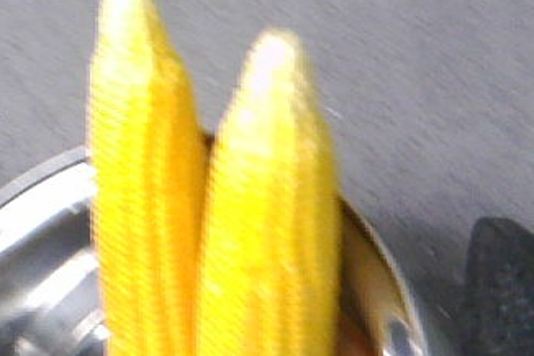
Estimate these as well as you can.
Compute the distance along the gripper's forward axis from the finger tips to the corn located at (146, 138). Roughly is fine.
Approximately 16 centimeters
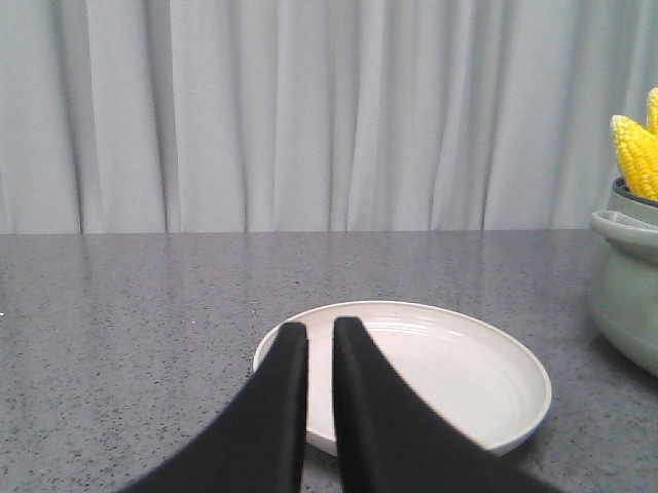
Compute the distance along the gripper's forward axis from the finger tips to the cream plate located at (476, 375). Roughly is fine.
Approximately 21 centimeters
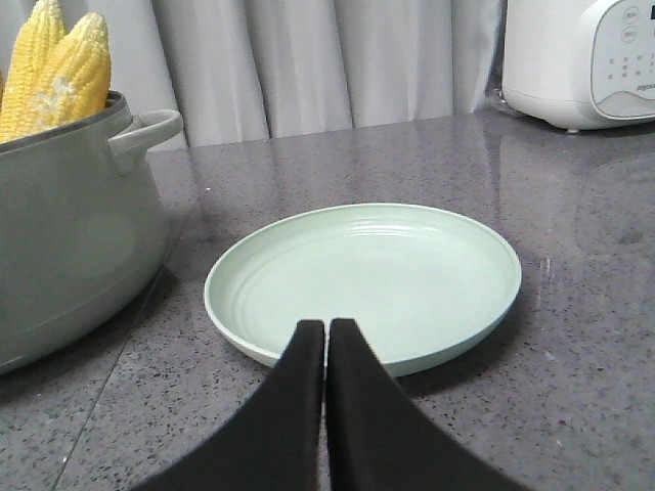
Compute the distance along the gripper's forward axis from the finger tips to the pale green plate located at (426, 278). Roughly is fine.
Approximately 21 centimeters
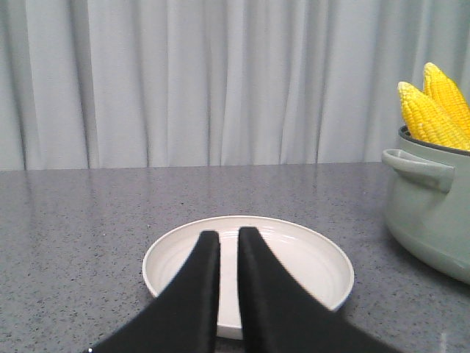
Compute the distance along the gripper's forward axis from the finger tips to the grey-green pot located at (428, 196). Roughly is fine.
Approximately 22 centimeters
